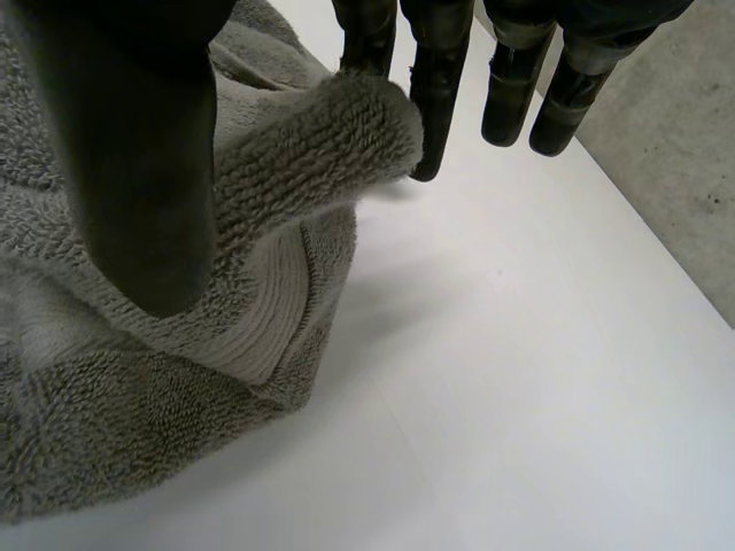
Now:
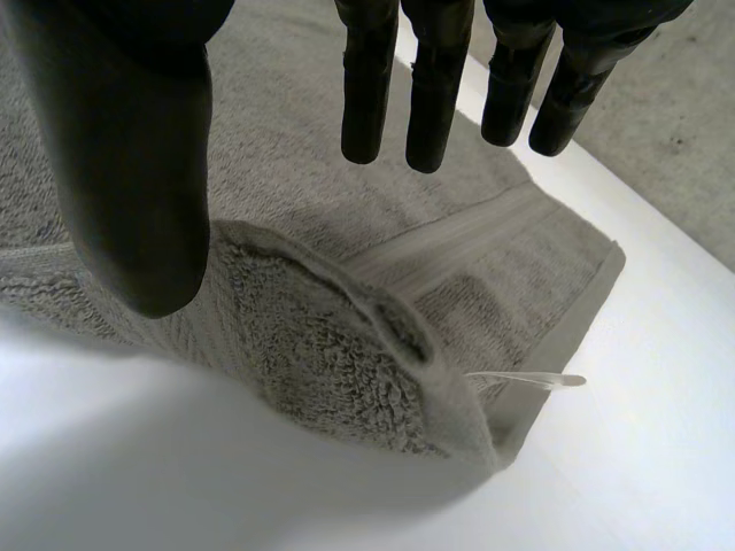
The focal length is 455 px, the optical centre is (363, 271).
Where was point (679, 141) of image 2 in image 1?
[716, 201]
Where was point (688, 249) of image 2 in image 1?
[699, 313]
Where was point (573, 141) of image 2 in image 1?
[608, 180]
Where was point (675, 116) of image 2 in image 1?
[717, 174]
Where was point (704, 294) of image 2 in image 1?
[698, 368]
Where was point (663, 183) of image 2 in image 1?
[690, 239]
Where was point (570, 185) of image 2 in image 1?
[587, 237]
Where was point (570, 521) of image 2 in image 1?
out of view
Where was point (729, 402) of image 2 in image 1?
[684, 491]
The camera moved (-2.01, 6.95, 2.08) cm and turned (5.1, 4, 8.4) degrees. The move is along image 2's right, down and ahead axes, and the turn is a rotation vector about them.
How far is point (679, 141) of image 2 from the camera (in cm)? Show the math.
In image 1: (716, 201)
Lens distortion: small
Corrected for the turn = (716, 201) rotated by (-5.1, -4, -8.4) degrees = (653, 199)
Shift in y = 199 - 141 = 58 px
Pixels from centre = 199 - 271 = -72 px
Depth = (focal length * move down - pixels from centre * move ahead) / shift = (455 * 6.95 - (-72) * 2.08) / 58 = (3162.25 - (-149.76)) / 58 = 3312.01 / 58 = 57.1 cm
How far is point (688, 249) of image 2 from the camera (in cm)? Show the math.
In image 1: (699, 313)
Lens distortion: small
Corrected for the turn = (699, 313) rotated by (-5.1, -4, -8.4) degrees = (660, 306)
Shift in y = 306 - 249 = 57 px
Pixels from centre = 306 - 271 = 35 px
Depth = (focal length * move down - pixels from centre * move ahead) / shift = (455 * 6.95 - 35 * 2.08) / 57 = (3162.25 - 72.8) / 57 = 3089.45 / 57 = 54.2 cm
